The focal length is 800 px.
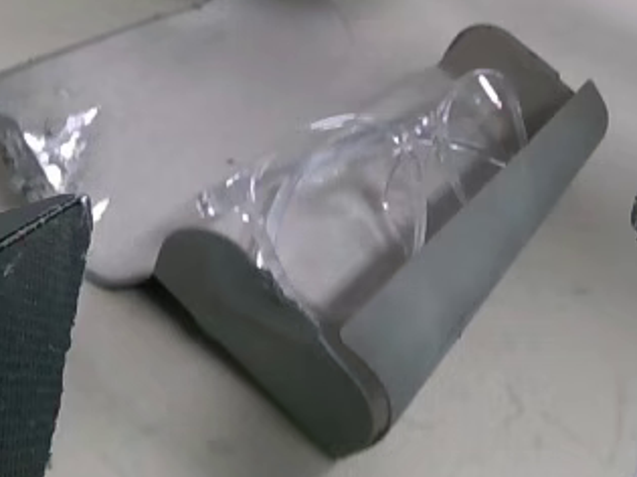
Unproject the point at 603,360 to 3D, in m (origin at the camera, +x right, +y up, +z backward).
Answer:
(0.068, -0.029, -0.195)

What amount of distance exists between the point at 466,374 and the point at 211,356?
5.6 centimetres

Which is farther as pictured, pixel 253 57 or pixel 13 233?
pixel 253 57

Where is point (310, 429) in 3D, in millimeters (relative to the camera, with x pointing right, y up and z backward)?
(-2, -36, -154)

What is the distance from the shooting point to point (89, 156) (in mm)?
181

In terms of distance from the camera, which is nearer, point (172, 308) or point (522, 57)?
point (172, 308)

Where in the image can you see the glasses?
(397,160)

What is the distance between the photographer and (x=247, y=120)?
214 mm

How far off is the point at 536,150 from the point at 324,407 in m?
0.099

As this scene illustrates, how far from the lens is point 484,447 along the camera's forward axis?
16.5cm

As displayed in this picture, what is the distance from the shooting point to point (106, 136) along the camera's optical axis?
0.611 feet

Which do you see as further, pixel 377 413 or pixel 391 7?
pixel 391 7

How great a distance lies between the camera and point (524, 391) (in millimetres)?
180

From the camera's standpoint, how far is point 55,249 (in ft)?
0.295

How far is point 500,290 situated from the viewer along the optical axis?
0.200 meters

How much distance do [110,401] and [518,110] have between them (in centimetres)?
15.1

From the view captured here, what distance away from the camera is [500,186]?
0.197 metres

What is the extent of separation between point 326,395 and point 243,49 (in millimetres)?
128
